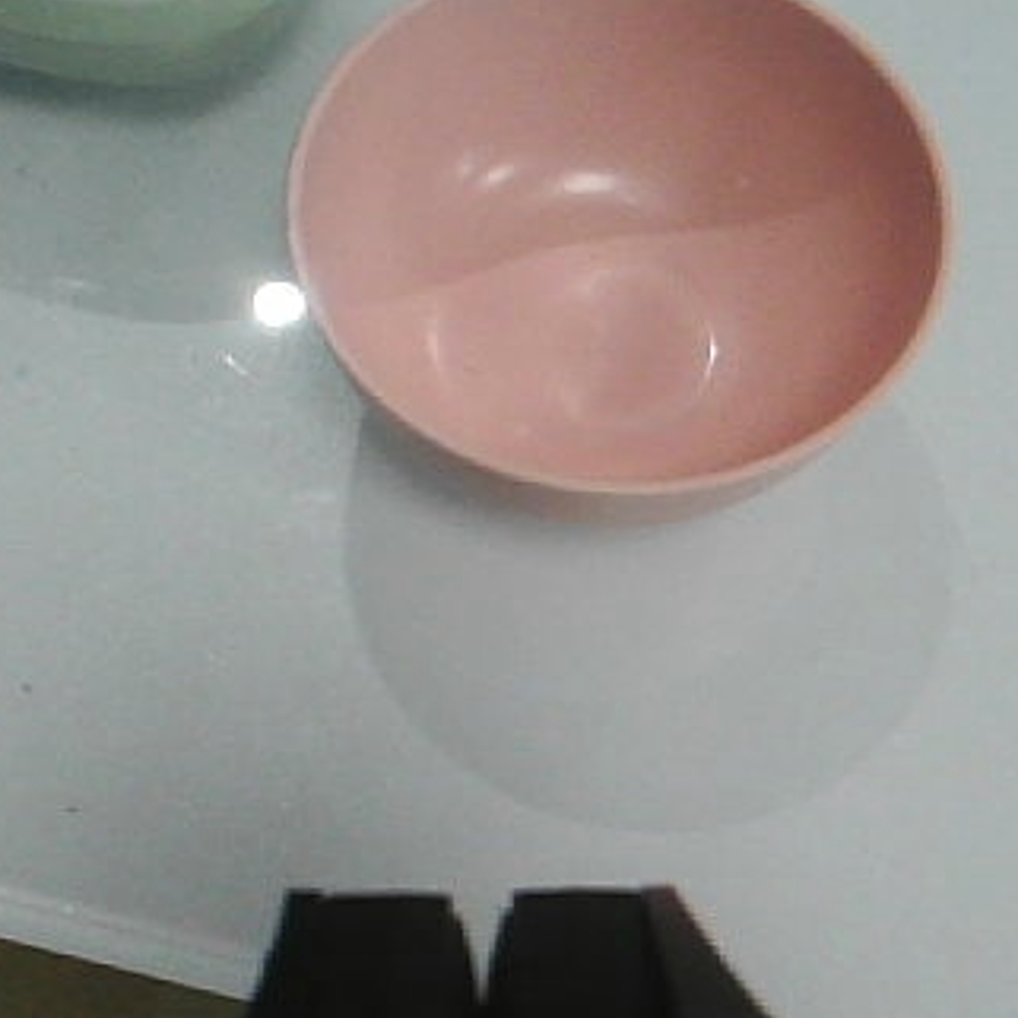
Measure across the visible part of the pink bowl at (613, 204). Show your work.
Real size ≈ 13.4 cm
Edge pixels: (293, 221), (946, 221)
Size in the image = 946 - 293 = 653 px
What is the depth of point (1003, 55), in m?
0.411
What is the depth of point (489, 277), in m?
0.363
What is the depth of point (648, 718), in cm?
33.2
